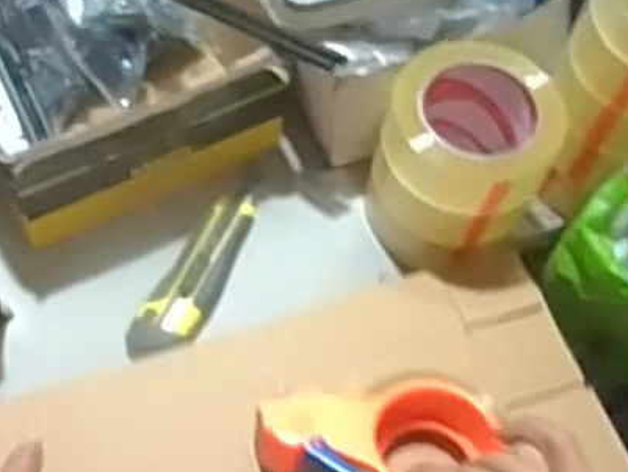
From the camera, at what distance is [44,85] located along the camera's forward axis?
0.716 meters

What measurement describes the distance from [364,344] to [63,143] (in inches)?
9.21

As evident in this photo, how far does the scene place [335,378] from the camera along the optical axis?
61.6 cm

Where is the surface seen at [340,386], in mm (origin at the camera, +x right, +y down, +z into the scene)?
(16, 98, 614)

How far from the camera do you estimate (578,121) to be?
26.63 inches

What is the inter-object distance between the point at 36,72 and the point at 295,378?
30.8cm

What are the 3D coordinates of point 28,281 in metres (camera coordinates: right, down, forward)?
(-0.204, 0.033, 0.667)

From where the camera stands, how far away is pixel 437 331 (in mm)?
652

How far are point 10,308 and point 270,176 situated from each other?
217 mm

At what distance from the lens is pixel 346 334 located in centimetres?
63.0

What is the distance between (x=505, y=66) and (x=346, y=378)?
0.737 feet

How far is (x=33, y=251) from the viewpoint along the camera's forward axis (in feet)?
2.217

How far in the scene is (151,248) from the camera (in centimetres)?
68.3

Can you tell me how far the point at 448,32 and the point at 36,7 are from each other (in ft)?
0.987

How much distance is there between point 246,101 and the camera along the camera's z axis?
66.7cm

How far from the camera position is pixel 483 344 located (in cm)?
65.6

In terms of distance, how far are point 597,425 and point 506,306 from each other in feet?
0.328

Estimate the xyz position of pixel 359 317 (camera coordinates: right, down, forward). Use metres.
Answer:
(0.029, 0.055, 0.639)
